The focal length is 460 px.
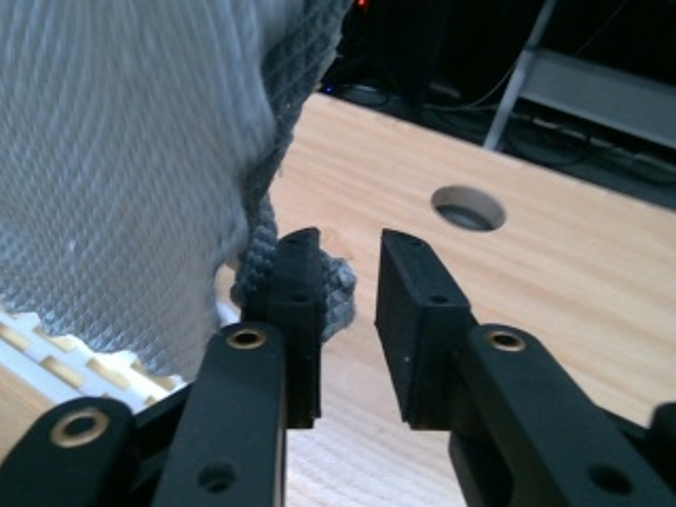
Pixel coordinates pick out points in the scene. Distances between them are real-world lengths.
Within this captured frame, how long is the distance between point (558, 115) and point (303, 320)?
1.957m

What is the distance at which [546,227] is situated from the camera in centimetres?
30.8

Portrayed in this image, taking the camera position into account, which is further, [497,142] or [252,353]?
[497,142]

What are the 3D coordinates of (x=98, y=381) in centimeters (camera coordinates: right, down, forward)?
(-9.4, 5.0, 17.5)

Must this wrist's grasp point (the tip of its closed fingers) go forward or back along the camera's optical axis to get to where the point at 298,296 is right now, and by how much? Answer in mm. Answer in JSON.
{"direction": "back", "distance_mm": 33}

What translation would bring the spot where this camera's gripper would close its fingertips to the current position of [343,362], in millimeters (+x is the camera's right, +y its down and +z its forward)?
(0, 44, 100)

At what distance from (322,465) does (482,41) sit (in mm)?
1834

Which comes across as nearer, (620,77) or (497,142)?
(620,77)

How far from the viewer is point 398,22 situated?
5.314ft

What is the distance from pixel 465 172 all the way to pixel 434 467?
0.225 meters

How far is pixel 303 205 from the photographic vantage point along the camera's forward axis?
11.52 inches

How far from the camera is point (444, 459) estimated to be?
185 mm

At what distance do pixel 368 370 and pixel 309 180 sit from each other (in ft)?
0.489

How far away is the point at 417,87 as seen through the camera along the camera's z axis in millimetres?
1478

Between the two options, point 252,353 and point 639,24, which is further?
point 639,24

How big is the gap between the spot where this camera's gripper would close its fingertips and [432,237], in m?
0.181

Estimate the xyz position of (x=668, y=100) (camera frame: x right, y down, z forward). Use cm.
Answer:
(87.6, -40.7, 126.3)

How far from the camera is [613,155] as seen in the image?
1728 mm

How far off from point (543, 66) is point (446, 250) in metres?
1.320

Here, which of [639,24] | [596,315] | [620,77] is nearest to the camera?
[596,315]

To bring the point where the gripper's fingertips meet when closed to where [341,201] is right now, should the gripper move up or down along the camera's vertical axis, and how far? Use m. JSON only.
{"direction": "up", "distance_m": 0.040}

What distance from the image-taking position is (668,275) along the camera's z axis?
28.6 cm

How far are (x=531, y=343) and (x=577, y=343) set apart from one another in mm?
193

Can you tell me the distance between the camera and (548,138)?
5.800 ft

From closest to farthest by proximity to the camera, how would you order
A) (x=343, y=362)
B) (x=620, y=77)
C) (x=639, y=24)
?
1. (x=343, y=362)
2. (x=620, y=77)
3. (x=639, y=24)

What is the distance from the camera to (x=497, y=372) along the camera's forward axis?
2.52 inches

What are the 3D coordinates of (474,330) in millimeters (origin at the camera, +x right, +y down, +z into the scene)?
(22, 12, 75)
